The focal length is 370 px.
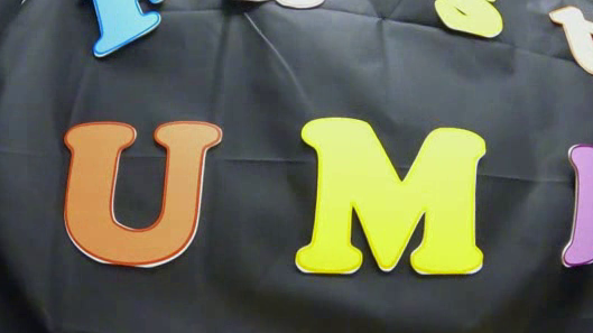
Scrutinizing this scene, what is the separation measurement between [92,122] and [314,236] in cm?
50.6

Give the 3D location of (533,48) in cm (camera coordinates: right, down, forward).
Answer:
(55.9, -35.2, 68.8)

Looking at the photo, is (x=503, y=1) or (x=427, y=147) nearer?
(x=427, y=147)

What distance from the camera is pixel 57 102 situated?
65.0 cm

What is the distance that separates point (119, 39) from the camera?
2.312 feet

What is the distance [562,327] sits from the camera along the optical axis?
0.552 m

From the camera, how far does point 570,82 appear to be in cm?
65.3

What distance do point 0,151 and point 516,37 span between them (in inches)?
47.23

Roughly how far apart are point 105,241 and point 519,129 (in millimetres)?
832

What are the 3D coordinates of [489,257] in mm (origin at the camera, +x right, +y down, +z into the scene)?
(356, 175, 569)

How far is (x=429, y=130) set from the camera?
0.626m

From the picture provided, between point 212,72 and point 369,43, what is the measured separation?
12.45 inches

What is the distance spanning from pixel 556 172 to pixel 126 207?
846 millimetres

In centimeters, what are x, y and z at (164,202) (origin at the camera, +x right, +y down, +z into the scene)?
(-22.8, 6.4, 58.4)

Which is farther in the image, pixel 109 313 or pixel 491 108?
pixel 491 108

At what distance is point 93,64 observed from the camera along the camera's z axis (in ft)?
2.235

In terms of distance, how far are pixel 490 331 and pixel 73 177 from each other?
2.869 ft

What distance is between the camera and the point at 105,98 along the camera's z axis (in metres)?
0.658

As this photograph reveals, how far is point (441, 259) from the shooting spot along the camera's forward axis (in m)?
0.564

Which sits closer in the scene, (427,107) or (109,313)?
(109,313)

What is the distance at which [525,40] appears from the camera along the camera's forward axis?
696mm
